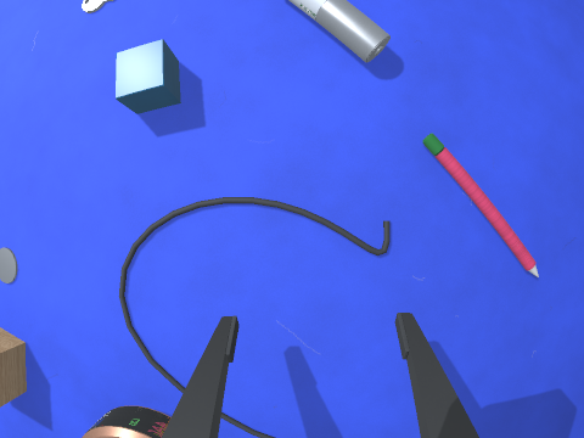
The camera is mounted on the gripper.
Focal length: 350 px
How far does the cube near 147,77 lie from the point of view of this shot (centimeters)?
15.5 cm

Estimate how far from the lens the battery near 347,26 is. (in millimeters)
163 mm

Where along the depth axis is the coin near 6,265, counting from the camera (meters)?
0.182 m

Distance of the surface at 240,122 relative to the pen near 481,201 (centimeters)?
14.0 cm

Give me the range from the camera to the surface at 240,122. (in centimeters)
18.2 cm

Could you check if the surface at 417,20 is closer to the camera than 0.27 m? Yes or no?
Yes

